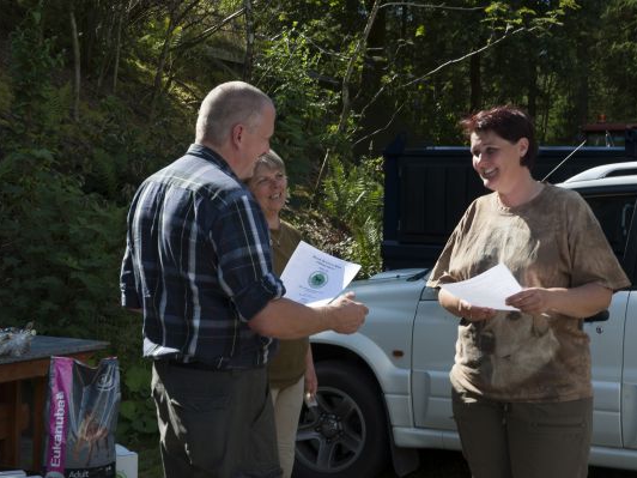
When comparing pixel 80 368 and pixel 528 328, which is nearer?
pixel 528 328

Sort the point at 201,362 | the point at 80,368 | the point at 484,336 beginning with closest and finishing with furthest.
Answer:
the point at 201,362 → the point at 484,336 → the point at 80,368

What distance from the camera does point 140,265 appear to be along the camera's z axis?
3186 mm

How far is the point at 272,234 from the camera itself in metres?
4.51

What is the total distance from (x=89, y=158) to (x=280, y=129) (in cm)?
217

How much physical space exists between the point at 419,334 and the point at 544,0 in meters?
18.8

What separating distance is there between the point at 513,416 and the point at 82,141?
8846mm

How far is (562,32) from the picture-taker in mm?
24450

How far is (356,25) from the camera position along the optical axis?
2166 centimetres

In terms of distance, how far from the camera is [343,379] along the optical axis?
5.99 m

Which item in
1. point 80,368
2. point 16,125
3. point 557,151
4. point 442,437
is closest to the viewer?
point 80,368

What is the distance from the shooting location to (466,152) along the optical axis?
7.75m

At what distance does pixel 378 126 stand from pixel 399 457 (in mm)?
18781

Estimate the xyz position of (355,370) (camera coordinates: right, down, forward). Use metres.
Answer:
(0.22, 0.78, 6.02)

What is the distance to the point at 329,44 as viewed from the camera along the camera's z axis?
18.5 meters

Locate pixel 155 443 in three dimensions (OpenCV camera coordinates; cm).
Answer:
(-112, 141, 699)

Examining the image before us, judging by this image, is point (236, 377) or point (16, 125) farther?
point (16, 125)

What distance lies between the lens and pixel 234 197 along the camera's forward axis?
9.85 ft

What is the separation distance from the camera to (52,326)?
742 cm

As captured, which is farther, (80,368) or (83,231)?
(83,231)

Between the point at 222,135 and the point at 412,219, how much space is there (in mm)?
4878

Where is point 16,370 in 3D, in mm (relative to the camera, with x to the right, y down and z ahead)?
(-1408, 614, 4743)

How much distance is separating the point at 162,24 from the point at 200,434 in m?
11.7
